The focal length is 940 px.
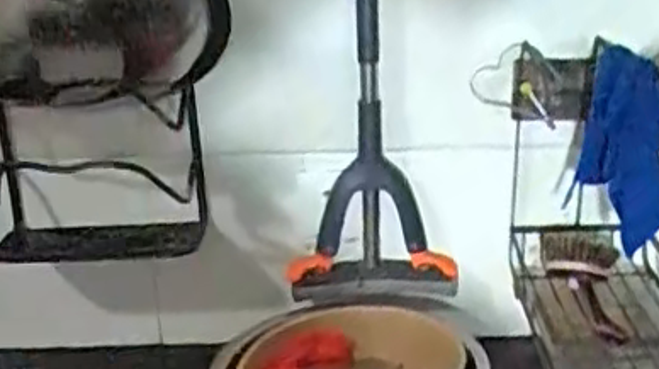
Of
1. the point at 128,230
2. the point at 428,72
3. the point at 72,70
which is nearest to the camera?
the point at 72,70

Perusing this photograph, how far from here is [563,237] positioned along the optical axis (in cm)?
101.6

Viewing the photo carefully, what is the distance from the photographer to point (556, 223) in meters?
1.005

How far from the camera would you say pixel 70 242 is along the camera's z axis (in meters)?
1.075

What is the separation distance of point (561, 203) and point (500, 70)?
162mm

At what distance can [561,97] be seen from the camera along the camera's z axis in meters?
0.979

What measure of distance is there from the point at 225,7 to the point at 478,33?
0.255 meters

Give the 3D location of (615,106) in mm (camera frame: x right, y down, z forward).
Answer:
(258, -70, 839)

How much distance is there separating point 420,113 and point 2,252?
45.2cm

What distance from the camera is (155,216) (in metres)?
1.039

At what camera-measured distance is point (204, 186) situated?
38.23 inches

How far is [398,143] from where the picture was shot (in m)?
0.973

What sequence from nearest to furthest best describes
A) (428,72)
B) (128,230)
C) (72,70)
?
(72,70), (428,72), (128,230)

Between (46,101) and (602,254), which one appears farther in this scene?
(602,254)

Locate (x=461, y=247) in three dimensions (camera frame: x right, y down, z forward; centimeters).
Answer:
(15.4, 7.4, 110.0)

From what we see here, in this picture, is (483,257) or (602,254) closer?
(602,254)

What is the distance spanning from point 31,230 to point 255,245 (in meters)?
0.255

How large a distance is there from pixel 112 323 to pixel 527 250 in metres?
0.474

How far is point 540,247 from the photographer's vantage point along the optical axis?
1029mm

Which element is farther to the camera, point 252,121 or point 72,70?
point 252,121

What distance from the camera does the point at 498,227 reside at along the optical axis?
1.085 metres

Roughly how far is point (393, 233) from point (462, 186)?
0.092m

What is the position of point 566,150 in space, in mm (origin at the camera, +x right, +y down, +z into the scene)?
(246, -35, 970)
